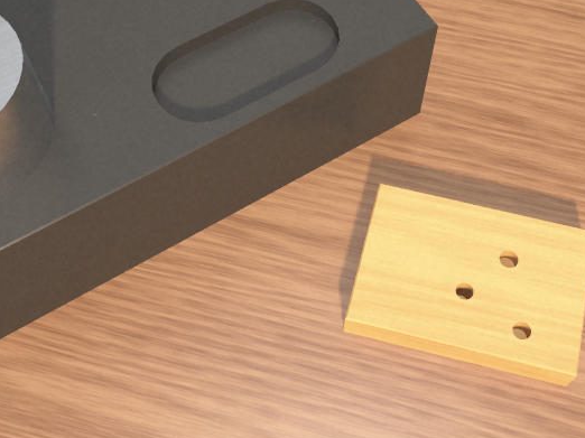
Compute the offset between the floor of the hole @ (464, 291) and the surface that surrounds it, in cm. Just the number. 1
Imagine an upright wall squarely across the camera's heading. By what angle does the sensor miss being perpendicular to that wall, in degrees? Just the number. 26
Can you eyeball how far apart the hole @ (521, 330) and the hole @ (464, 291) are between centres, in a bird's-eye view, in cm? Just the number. 2
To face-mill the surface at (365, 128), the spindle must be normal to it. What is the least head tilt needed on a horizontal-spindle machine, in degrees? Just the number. 0
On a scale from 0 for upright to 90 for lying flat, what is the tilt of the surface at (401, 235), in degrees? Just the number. 90
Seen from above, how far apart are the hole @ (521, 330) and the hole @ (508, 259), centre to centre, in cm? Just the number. 2
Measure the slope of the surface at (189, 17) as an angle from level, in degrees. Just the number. 0
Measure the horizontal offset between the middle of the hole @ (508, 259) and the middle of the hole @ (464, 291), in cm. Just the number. 2
